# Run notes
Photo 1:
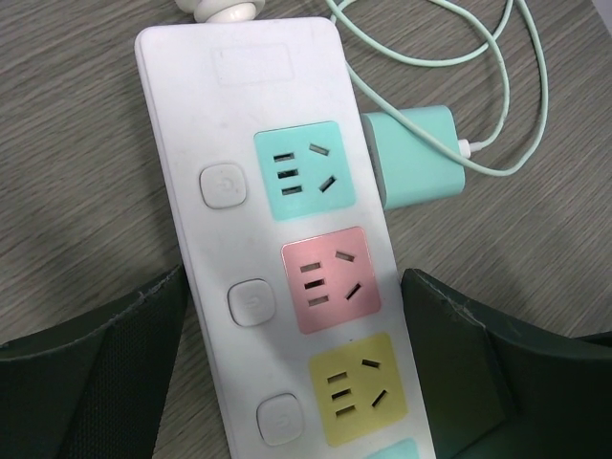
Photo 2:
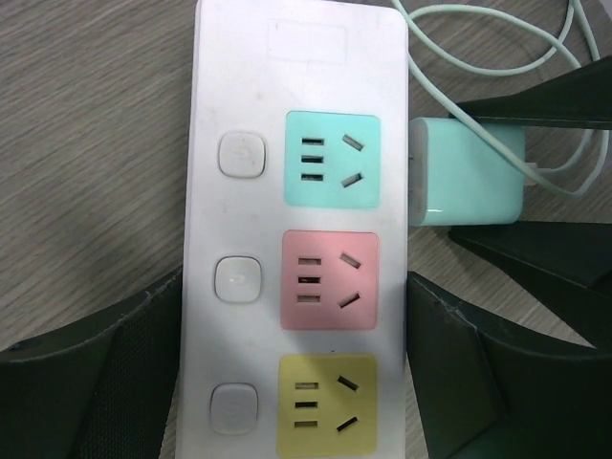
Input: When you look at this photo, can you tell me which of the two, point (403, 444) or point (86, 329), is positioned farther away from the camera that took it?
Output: Point (403, 444)
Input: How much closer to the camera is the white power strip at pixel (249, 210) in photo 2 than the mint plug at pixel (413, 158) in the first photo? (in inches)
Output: 1.2 inches
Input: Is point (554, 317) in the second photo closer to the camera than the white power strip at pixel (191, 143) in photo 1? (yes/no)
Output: No
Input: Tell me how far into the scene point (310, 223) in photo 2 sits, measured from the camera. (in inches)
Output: 5.0 inches
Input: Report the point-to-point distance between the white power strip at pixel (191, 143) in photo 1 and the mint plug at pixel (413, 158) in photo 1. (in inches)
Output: 3.4 inches
